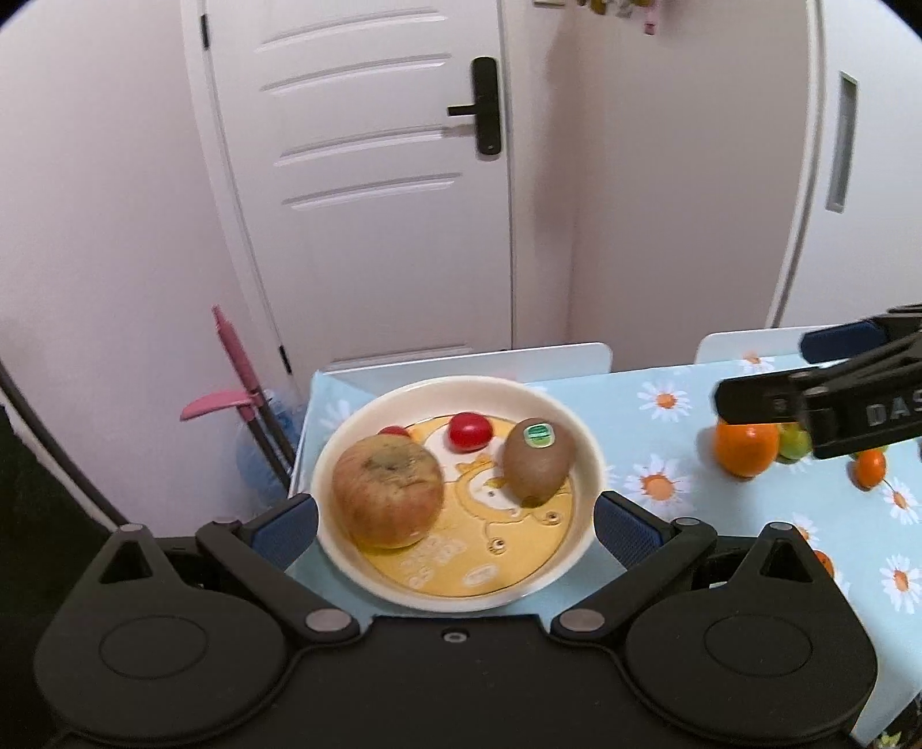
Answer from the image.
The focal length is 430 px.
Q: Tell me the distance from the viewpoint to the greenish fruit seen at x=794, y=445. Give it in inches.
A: Depth: 11.1 inches.
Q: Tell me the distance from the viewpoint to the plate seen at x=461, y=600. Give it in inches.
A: Depth: 8.8 inches.
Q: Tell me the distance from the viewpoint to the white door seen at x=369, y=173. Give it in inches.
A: Depth: 40.1 inches.
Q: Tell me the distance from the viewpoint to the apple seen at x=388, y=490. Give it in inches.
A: Depth: 9.3 inches.
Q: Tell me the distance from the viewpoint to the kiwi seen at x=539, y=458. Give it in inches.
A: Depth: 11.0 inches.
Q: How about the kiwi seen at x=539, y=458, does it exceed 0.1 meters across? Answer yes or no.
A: No.
